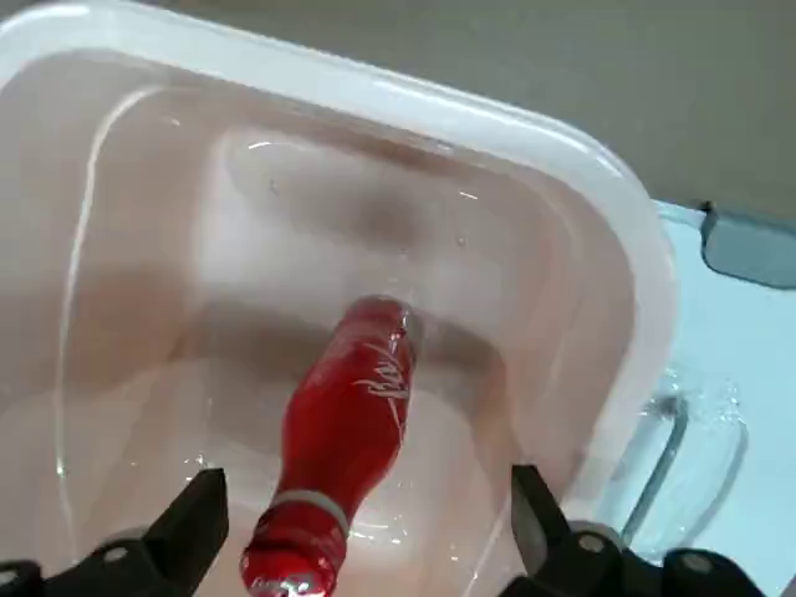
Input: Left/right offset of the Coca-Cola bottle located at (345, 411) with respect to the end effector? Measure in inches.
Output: 0.5 in left
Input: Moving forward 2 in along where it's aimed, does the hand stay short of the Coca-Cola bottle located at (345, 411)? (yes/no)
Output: no
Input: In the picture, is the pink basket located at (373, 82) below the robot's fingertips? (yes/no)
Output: no
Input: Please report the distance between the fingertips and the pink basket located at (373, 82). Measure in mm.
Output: 117 mm
